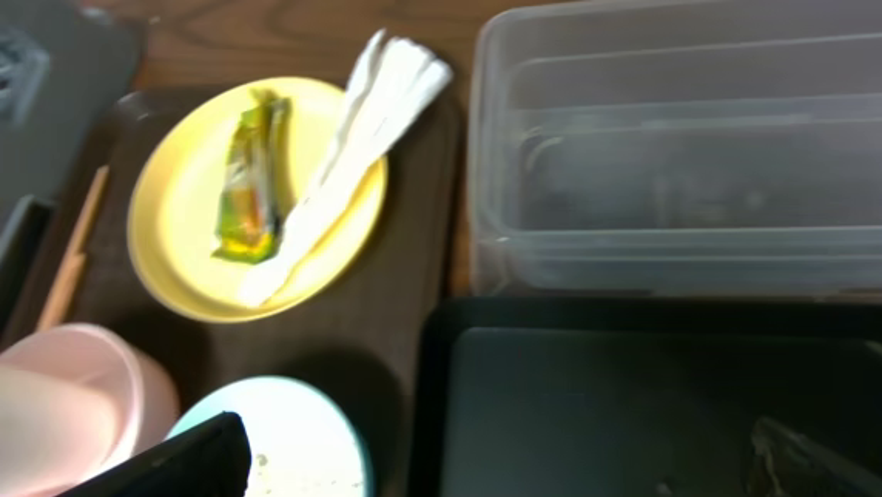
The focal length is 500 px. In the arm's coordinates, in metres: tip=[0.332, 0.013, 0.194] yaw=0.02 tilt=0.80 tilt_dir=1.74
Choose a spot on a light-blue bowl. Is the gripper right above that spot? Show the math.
Light-blue bowl: pixel (302, 434)
Spot straight below the gripper: (540, 461)
Gap right in the image ≈ -0.136 m
Gap up in the image ≈ 0.013 m
Image right, in the arm's axes = (cos(yaw), sin(yaw)) = (cos(0.02), sin(0.02)) = (1.000, 0.020)
Image up, in the arm's axes = (-sin(yaw), cos(yaw)) = (-0.020, 1.000)
Move = gap right × image right + gap up × image up = -0.136 × (1.000, 0.020) + 0.013 × (-0.020, 1.000) = (-0.136, 0.010) m
Target = tip + move = (0.332, 0.013) + (-0.136, 0.010) = (0.196, 0.023) m
Length of the move = √((-0.136)² + 0.010²) = 0.136 m
Lined up (within 0.02 m)? 0.136 ≥ 0.02, so no
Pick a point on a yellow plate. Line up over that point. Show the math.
Yellow plate: pixel (193, 280)
Spot straight below the gripper: (540, 461)
Gap right in the image ≈ -0.234 m
Gap up in the image ≈ 0.113 m
Image right, in the arm's axes = (cos(yaw), sin(yaw)) = (cos(0.02), sin(0.02)) = (1.000, 0.020)
Image up, in the arm's axes = (-sin(yaw), cos(yaw)) = (-0.020, 1.000)
Move = gap right × image right + gap up × image up = -0.234 × (1.000, 0.020) + 0.113 × (-0.020, 1.000) = (-0.236, 0.108) m
Target = tip + move = (0.332, 0.013) + (-0.236, 0.108) = (0.096, 0.121) m
Length of the move = √((-0.236)² + 0.108²) = 0.260 m
Lined up to begin with (within 0.02 m)? 0.260 ≥ 0.02, so no
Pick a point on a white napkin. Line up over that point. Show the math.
White napkin: pixel (398, 77)
Spot straight below the gripper: (540, 461)
Gap right in the image ≈ -0.082 m
Gap up in the image ≈ 0.230 m
Image right, in the arm's axes = (cos(yaw), sin(yaw)) = (cos(0.02), sin(0.02)) = (1.000, 0.020)
Image up, in the arm's axes = (-sin(yaw), cos(yaw)) = (-0.020, 1.000)
Move = gap right × image right + gap up × image up = -0.082 × (1.000, 0.020) + 0.230 × (-0.020, 1.000) = (-0.087, 0.228) m
Target = tip + move = (0.332, 0.013) + (-0.087, 0.228) = (0.245, 0.241) m
Length of the move = √((-0.087)² + 0.228²) = 0.244 m
Lined up to begin with (within 0.02 m)? 0.244 ≥ 0.02, so no
